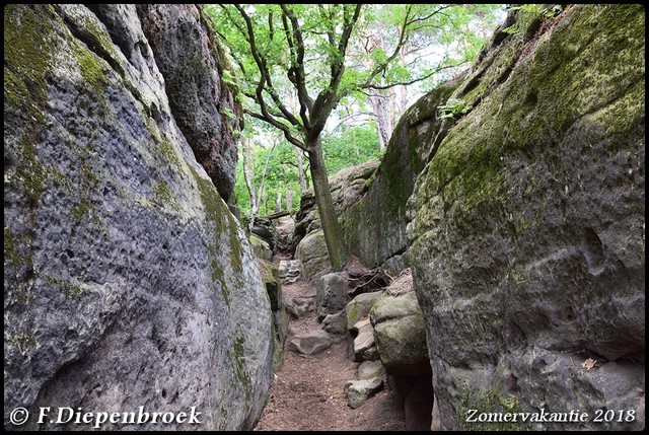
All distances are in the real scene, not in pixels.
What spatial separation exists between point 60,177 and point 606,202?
4072mm

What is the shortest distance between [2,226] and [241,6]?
8374 millimetres

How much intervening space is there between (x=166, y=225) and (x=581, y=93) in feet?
13.4

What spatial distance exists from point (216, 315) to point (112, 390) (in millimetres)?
1851

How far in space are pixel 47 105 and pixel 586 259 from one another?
14.4 ft

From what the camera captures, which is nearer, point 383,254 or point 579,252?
point 579,252

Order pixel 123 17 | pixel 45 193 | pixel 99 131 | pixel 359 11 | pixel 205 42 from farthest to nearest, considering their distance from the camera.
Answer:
pixel 359 11
pixel 205 42
pixel 123 17
pixel 99 131
pixel 45 193

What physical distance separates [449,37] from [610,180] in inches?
483

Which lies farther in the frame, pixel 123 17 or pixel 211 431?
pixel 123 17

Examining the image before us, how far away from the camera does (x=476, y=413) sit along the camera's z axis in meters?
4.02

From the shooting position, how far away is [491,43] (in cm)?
612

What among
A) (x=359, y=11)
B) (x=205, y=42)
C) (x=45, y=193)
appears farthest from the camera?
(x=359, y=11)

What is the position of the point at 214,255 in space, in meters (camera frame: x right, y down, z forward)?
(-1.55, 0.53, 5.38)

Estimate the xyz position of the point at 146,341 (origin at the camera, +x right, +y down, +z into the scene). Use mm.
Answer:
(-1658, 1152, 3557)

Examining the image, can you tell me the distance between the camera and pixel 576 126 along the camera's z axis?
9.82ft

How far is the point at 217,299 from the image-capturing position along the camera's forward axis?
509cm

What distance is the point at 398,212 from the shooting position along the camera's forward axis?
10.6m

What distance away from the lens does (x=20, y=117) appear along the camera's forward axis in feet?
8.97

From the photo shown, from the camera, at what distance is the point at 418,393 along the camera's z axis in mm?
6172

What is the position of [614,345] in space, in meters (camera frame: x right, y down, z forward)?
(2.13, 0.94, 2.81)

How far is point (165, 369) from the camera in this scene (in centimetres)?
370

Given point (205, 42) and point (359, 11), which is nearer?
point (205, 42)

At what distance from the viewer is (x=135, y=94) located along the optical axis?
14.9 ft
